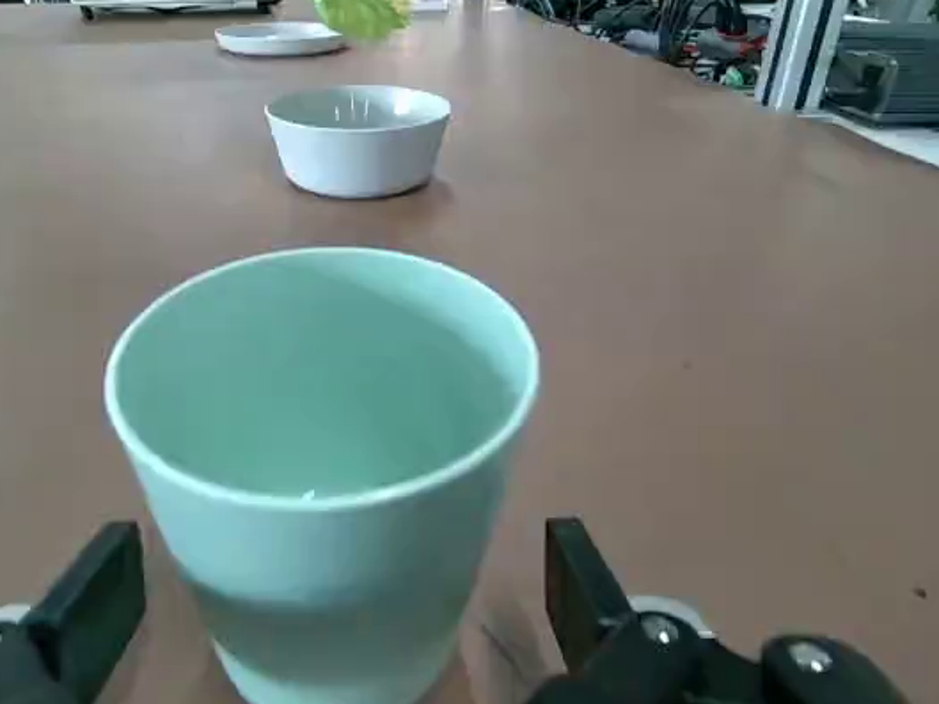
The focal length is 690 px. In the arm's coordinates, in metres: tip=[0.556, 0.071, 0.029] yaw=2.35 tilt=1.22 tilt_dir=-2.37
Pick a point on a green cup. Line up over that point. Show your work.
Green cup: pixel (322, 460)
Going straight down, the gripper lands at: (352, 616)
Error right in the image ≈ -0.009 m
Error up in the image ≈ 0.023 m
Image right, in the arm's axes = (cos(yaw), sin(yaw)) = (cos(2.35), sin(2.35)) = (-0.703, 0.711)
Image up, in the arm's axes = (-sin(yaw), cos(yaw)) = (-0.711, -0.703)
Move = error right × image right + error up × image up = -0.009 × (-0.703, 0.711) + 0.023 × (-0.711, -0.703) = (-0.010, -0.023) m
Goal = tip + move = (0.556, 0.071) + (-0.010, -0.023) = (0.546, 0.048) m
Distance to move = √((-0.010)² + (-0.023)²) = 0.025 m
Lined up before moving (within 0.02 m)? 0.025 ≥ 0.02, so no
